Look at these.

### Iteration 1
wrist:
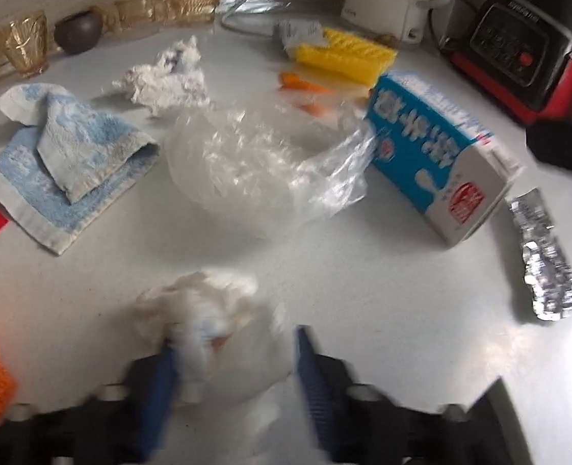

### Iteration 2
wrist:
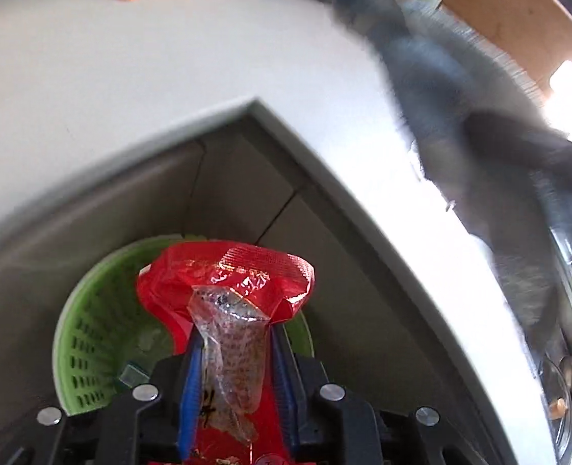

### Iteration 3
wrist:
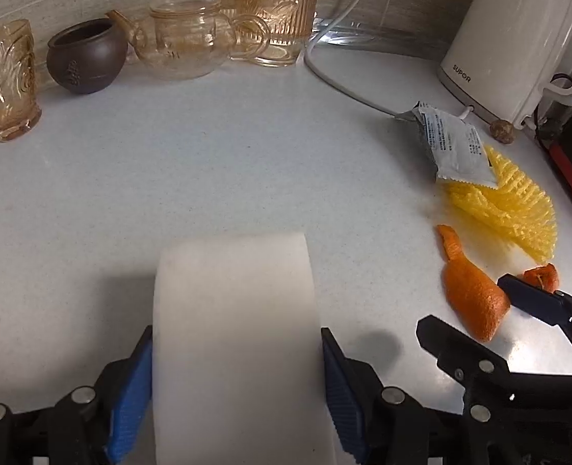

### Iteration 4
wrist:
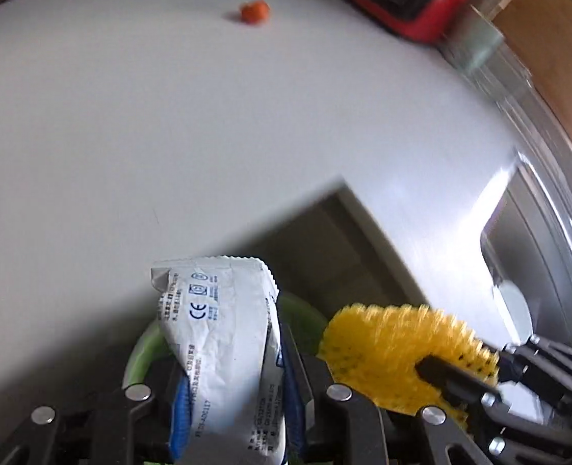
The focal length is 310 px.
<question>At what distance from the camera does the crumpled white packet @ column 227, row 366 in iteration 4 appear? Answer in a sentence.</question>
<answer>The depth is 81 mm.</answer>
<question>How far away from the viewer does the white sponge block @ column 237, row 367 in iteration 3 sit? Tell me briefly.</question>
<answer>95 mm or so.</answer>
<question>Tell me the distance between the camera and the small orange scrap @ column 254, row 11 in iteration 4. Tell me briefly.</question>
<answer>Looks like 303 mm.</answer>
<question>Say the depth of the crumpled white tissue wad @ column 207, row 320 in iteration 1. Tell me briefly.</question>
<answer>Somewhere near 103 mm.</answer>
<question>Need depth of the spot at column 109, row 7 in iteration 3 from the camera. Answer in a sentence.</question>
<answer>That's 204 mm.</answer>
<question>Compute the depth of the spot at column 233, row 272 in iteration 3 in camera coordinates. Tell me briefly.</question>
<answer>Estimated at 114 mm.</answer>
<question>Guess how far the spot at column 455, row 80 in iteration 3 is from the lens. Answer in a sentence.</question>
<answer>I'd say 339 mm.</answer>
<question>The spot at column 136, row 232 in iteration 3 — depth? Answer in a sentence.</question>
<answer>It's roughly 154 mm from the lens.</answer>
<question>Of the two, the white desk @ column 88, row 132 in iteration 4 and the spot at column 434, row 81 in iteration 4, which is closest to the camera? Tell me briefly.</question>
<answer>The white desk @ column 88, row 132 in iteration 4, I think.</answer>
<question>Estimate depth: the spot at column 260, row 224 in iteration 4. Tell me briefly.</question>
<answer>206 mm or so.</answer>
